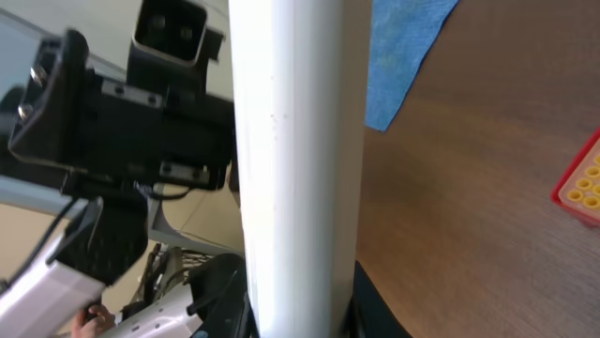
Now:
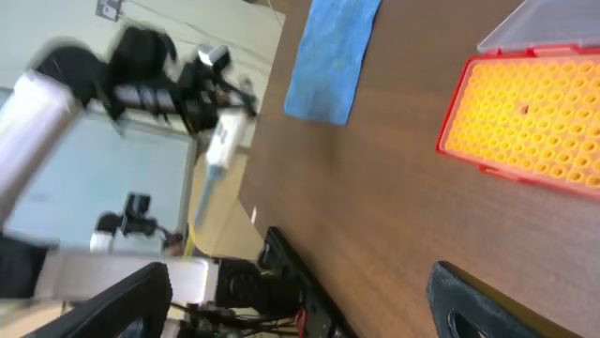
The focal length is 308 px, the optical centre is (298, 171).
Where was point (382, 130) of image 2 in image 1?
[436, 149]
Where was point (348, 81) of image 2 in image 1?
[397, 83]
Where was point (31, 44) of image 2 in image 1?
out of view
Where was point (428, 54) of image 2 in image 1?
[519, 75]
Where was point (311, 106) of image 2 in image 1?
hidden
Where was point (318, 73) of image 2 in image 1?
hidden
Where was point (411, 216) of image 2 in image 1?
[464, 258]
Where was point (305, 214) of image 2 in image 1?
hidden
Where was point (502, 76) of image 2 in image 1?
out of view
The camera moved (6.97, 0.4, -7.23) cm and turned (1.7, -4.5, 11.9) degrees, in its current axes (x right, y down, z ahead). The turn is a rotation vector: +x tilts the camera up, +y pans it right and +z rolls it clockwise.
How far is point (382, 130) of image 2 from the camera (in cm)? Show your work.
Match in image 1: (436, 149)
Lens distortion: small
With the camera's turn undone = (436, 149) rotated by (-1.7, 4.5, -11.9) degrees = (459, 126)
Disparity in x = 459 - 382 = 77 px
Pixels from centre = 459 - 298 = 161 px
Depth = (focal length * move right - pixels from centre * move ahead) / disparity = (308 * 6.97 - 161 * (-7.23)) / 77 = (2146.76 - (-1164.03)) / 77 = 3310.79 / 77 = 43.0 cm
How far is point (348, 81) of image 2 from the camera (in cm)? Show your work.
Match in image 1: (397, 83)
Lens distortion: small
With the camera's turn undone = (397, 83) rotated by (-1.7, 4.5, -11.9) degrees = (403, 69)
Disparity in x = 403 - 348 = 55 px
Pixels from centre = 403 - 298 = 105 px
Depth = (focal length * move right - pixels from centre * move ahead) / disparity = (308 * 6.97 - 105 * (-7.23)) / 55 = (2146.76 - (-759.15)) / 55 = 2905.91 / 55 = 52.8 cm
